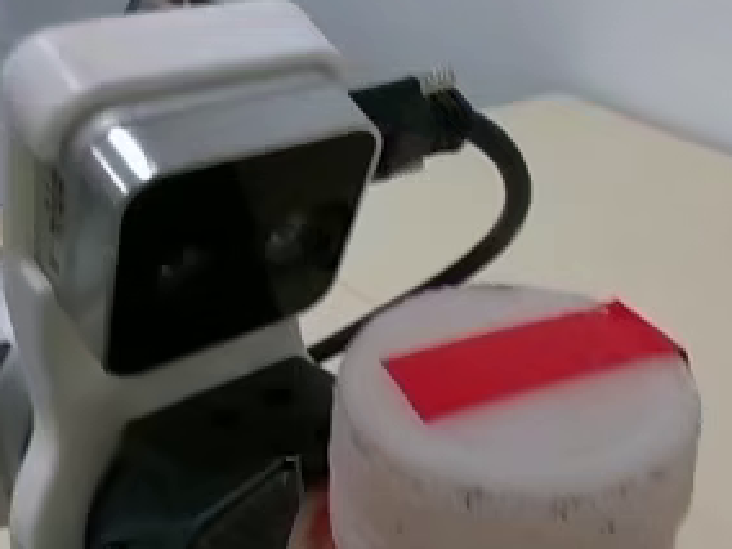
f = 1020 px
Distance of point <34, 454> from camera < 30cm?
Yes.
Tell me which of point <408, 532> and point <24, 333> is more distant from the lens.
Point <24, 333>.
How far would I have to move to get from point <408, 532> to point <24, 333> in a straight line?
8.7cm.
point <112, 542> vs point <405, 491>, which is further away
Point <405, 491>.
